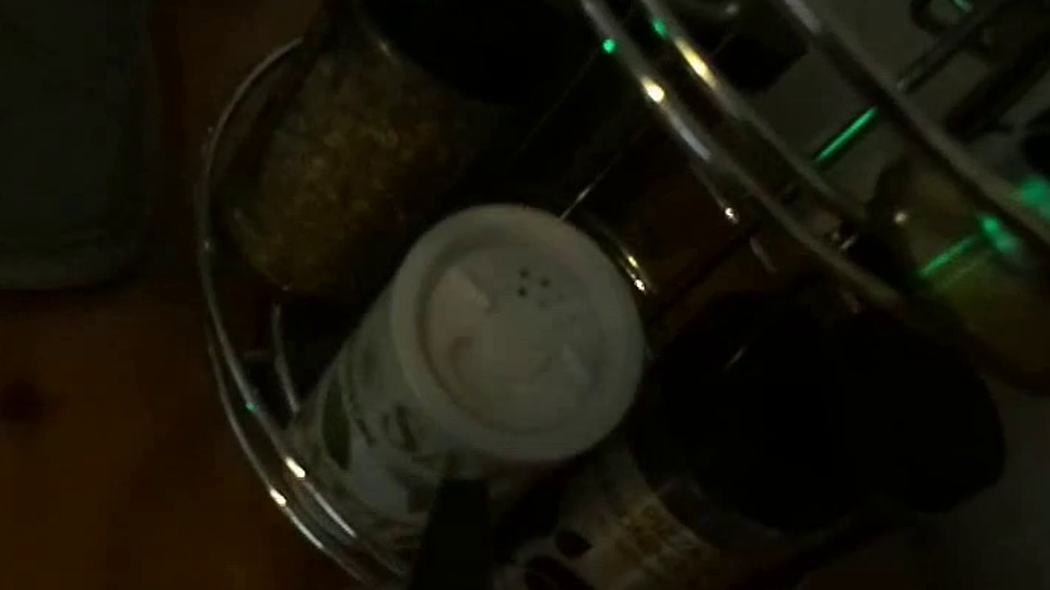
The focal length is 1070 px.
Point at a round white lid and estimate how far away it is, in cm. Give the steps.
Pixel: (520, 347)
Edge pixels: (435, 226), (596, 441)
Size in pixels = √((596 - 435)² + (441 - 226)²) = 269 px
Actual size ≈ 4.4 cm
Depth = focal length · actual size / size in pixels = 1070 · 4.4 / 269 = 17.5 cm
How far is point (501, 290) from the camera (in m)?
0.176
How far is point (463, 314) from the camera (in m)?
0.173
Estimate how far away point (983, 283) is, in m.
0.140
